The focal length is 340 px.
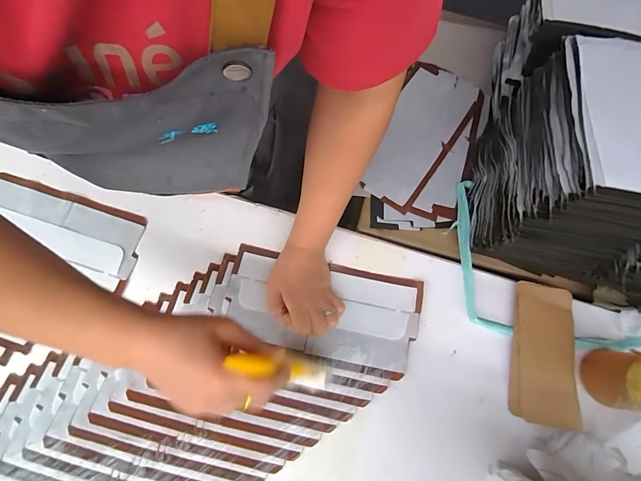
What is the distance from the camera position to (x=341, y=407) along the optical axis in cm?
39.6

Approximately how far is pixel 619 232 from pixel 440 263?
182mm

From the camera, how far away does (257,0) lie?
153mm

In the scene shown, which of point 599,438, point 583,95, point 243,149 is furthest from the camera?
point 599,438

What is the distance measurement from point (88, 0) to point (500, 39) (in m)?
0.629

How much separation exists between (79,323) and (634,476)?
22.17 inches

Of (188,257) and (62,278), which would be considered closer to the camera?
(62,278)

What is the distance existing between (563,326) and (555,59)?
0.313m

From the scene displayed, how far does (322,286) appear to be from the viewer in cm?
40.5

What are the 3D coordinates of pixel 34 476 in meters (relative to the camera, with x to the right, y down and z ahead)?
(-0.314, 0.259, 0.368)

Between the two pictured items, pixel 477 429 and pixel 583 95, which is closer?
pixel 583 95

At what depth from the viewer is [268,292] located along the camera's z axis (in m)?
0.414

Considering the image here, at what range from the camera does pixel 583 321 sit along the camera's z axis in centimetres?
45.2

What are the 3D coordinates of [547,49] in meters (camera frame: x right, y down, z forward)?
(0.260, -0.218, 0.384)

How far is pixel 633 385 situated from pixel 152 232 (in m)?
0.584

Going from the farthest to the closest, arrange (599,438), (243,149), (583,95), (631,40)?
(599,438) → (631,40) → (583,95) → (243,149)

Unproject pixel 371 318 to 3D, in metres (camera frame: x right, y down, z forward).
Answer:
(0.065, 0.099, 0.428)

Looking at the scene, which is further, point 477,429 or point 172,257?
point 172,257

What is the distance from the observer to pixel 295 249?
0.402 metres

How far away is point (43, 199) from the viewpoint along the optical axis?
0.457 m

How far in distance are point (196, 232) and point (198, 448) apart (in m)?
0.259

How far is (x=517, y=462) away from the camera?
376 mm

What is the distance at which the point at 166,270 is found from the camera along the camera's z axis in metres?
0.444
